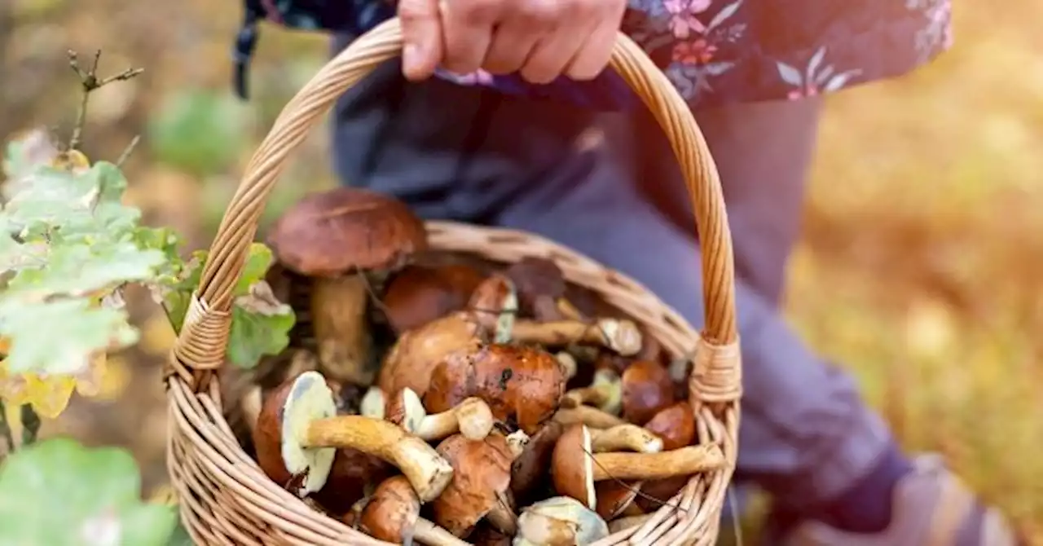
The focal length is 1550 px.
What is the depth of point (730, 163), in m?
0.92
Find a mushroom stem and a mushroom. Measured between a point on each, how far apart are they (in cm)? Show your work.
Mushroom stem: at (385, 449), depth ≈ 68.4 cm
Mushroom: at (345, 266), depth ≈ 77.9 cm
Gap across the image ≈ 8.6 cm
Depth gap = 77.9 - 68.4 = 9.5 cm
Distance = sqrt(gap across the image^2 + depth gap^2) = sqrt(8.6^2 + 9.5^2) = 12.8 cm
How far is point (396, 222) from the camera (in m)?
0.80
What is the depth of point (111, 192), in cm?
71.0
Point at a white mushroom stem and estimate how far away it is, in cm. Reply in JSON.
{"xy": [656, 464], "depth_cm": 71.5}
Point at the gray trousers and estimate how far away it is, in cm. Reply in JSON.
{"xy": [634, 234], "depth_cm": 92.9}
